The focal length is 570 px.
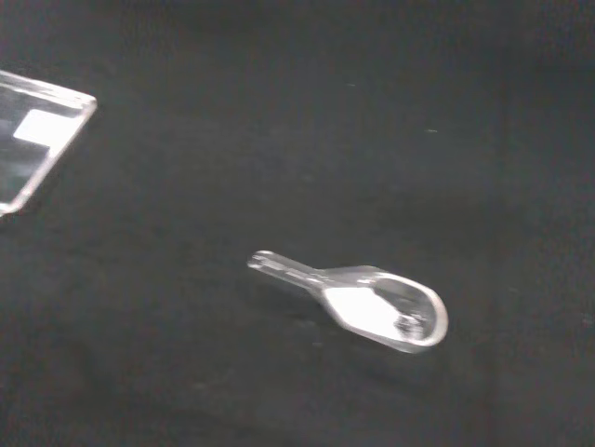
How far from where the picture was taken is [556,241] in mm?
348

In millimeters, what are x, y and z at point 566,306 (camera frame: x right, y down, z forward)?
(151, 47, 324)

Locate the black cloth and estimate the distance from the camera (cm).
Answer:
(280, 111), 38.7 cm

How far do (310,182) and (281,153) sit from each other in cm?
2.9

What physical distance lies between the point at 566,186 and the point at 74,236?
0.306m

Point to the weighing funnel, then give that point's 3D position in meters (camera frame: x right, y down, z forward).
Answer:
(372, 308), at (0.038, 0.045, 0.302)

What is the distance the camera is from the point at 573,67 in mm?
441

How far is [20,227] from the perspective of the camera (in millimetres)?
318

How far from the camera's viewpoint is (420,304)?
303 millimetres

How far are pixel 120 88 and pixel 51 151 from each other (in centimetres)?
6.6

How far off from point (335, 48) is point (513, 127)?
5.56 inches

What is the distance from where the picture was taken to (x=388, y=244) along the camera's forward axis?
33.6 centimetres

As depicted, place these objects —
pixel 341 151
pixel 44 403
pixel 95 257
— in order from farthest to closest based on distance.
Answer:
pixel 341 151 > pixel 95 257 > pixel 44 403

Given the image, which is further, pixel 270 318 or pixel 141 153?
pixel 141 153

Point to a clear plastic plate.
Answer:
[37,139]

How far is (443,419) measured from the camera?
0.282 meters

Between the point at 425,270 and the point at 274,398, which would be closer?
the point at 274,398

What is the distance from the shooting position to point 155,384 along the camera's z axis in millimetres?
278

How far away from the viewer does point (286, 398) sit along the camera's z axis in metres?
0.280

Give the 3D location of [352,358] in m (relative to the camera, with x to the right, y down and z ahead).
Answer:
(0.027, 0.069, 0.295)
